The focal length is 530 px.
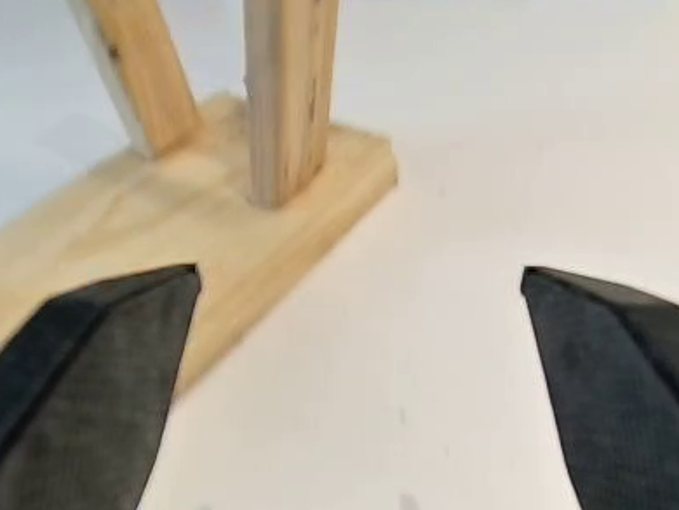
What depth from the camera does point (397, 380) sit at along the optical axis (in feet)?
0.59

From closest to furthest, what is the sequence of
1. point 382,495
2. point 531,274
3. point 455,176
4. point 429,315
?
point 531,274 < point 382,495 < point 429,315 < point 455,176

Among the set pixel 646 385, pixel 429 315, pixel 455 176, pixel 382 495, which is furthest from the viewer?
pixel 455 176

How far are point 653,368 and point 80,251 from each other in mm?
230

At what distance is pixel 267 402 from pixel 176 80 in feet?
0.61

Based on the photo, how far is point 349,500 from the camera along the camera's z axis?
0.508 ft

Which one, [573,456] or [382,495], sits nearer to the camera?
[573,456]

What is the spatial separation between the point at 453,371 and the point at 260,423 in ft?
0.22

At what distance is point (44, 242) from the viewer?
9.69 inches

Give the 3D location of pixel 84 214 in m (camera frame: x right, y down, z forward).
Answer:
(-0.123, -0.019, 0.256)

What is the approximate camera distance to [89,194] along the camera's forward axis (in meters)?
0.27

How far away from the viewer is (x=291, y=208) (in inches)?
9.10

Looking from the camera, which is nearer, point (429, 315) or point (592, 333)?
point (592, 333)

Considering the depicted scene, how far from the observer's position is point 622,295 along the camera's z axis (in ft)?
0.25

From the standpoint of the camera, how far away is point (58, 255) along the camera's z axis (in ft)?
0.78

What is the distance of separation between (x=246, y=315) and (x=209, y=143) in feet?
0.40

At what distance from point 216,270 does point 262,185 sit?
0.05 meters

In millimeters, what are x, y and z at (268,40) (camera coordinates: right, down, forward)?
(-26, -78, 195)

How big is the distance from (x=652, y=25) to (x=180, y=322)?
38.8 cm

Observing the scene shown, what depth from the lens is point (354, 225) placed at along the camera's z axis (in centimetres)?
24.7

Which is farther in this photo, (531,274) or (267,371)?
(267,371)

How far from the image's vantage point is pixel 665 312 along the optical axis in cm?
7.1

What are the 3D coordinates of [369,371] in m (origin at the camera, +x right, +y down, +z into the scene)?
(0.011, 0.041, 0.185)
